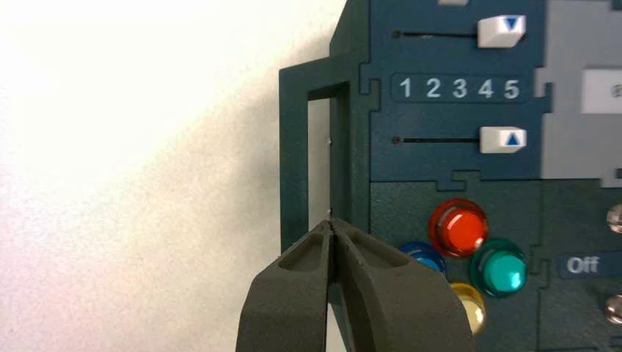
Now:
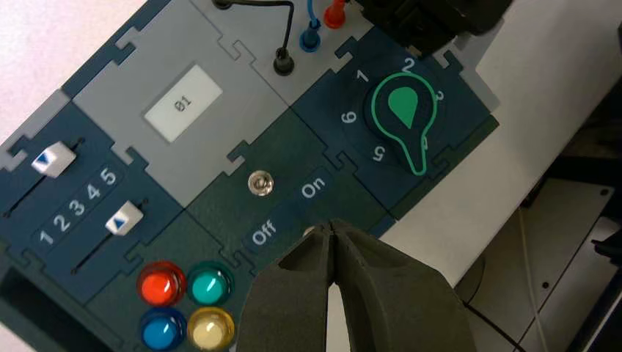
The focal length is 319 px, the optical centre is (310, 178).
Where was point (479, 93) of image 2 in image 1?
out of view
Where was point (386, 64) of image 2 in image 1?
out of view
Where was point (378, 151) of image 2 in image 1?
out of view
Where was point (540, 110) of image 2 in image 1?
out of view
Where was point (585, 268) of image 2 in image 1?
out of view
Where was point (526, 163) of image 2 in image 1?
out of view
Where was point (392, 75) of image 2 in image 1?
out of view
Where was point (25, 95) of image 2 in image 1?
[184, 128]
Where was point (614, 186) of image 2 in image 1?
out of view
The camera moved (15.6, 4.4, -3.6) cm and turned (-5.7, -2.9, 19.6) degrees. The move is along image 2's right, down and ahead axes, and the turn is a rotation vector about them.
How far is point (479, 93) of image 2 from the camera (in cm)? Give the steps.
In image 1: out of view, so can't triangulate
Depth: about 21.9 cm
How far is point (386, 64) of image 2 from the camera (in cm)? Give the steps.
In image 1: out of view, so can't triangulate
Depth: about 21.3 cm
